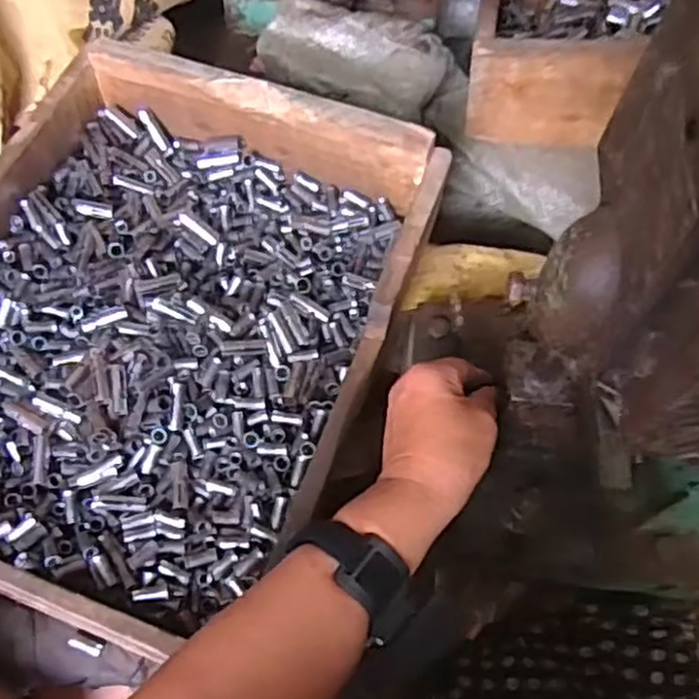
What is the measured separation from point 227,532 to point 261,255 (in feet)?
0.809

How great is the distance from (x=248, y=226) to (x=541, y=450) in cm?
31.6

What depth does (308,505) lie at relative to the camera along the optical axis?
51.0 cm

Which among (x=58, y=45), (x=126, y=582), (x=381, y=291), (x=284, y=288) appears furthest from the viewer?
(x=58, y=45)

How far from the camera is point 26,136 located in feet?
1.910

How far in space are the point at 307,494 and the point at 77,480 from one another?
175 mm

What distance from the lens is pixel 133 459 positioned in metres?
0.528

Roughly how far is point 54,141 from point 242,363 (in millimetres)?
258

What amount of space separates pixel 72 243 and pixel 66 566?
0.277 meters

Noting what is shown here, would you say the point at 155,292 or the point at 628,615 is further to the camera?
the point at 155,292

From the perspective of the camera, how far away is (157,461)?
0.536 m

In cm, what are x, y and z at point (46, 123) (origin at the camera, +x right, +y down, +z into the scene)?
(-25.8, -18.8, 59.7)

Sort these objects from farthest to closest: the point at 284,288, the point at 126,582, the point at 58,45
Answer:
the point at 58,45
the point at 284,288
the point at 126,582

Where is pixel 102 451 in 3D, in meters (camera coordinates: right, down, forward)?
(-0.189, 0.078, 0.519)

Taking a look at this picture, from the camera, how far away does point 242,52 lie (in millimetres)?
766

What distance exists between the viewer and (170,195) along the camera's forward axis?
65.0 cm

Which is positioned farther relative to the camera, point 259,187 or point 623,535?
point 259,187

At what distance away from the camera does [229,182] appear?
0.663 meters

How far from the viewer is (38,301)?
566 mm

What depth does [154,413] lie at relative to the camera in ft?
1.755

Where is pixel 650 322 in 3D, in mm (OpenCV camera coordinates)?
(130, -10, 338)

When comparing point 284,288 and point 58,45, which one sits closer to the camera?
point 284,288

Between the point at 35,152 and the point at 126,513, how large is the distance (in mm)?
316
